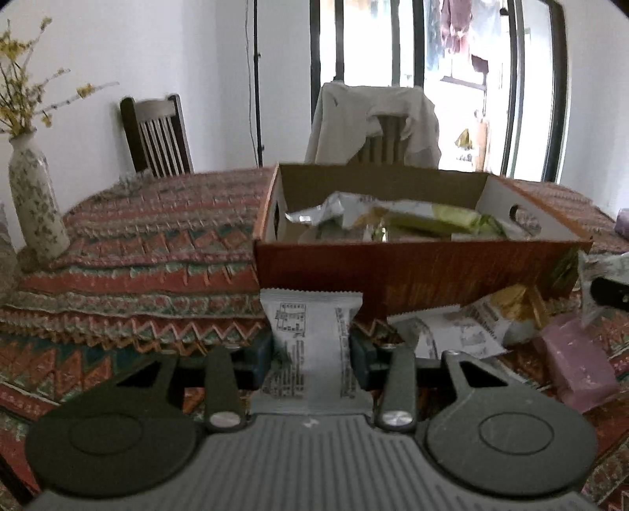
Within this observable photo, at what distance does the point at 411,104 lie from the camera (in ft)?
3.369

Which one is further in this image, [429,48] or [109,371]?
[429,48]

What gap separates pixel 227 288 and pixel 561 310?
0.333 meters

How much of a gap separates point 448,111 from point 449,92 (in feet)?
0.839

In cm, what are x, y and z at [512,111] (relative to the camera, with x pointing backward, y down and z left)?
(-177.5, -124.8, -165.4)

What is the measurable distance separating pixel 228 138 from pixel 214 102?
0.281 m

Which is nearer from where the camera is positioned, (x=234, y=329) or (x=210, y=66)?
(x=234, y=329)

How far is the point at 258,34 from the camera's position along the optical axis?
4.573ft

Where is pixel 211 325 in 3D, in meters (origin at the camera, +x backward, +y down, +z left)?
(-0.217, 0.049, 0.079)

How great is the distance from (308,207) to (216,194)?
0.190m

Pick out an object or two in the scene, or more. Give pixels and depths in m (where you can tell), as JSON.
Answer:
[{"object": "pink packet", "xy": [574, 362]}, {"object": "orange cardboard box", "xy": [413, 275], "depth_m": 0.199}, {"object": "white snack packet", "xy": [307, 334], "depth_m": 0.138}, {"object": "flowered vase", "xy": [35, 204]}]

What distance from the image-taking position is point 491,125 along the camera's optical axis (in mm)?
3119

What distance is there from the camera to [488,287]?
0.212 meters

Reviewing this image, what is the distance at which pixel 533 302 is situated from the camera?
6.72 inches

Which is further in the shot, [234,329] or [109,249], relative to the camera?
[109,249]

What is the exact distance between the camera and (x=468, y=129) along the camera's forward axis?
328.3 centimetres

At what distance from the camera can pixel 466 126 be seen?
10.691 ft

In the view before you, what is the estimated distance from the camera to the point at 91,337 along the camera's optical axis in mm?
193
